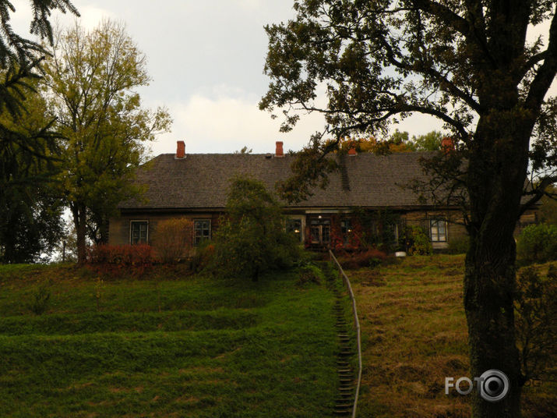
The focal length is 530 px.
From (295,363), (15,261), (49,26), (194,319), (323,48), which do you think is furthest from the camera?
(15,261)

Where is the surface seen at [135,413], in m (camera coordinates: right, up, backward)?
(-3.71, -5.30, -13.71)

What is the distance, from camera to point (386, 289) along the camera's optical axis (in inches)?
924

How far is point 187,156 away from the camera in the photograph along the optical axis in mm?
37594

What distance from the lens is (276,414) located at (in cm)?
1353

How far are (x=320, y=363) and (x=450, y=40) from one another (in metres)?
9.94

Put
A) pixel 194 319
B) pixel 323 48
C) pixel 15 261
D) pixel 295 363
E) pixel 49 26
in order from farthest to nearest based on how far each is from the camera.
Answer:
pixel 15 261, pixel 194 319, pixel 295 363, pixel 323 48, pixel 49 26

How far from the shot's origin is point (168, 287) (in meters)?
24.8

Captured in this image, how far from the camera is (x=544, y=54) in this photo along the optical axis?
1122 cm

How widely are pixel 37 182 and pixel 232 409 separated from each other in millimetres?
7938

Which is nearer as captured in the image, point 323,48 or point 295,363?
point 323,48

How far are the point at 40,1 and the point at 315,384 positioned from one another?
11597mm

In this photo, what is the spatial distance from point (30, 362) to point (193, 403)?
6102 mm

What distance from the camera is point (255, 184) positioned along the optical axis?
85.0 feet

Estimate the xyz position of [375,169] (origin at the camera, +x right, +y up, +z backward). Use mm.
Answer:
(6602, 2667, -35875)

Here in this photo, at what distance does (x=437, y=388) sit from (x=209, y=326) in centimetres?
891

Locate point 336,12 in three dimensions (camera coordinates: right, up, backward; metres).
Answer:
(1.42, 4.82, -13.01)

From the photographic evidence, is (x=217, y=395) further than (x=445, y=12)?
Yes

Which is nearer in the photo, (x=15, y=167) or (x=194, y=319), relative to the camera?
(x=15, y=167)

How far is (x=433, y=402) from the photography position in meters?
13.6

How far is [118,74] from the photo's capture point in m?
29.9

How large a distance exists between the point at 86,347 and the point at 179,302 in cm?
558

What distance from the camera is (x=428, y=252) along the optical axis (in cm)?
3114
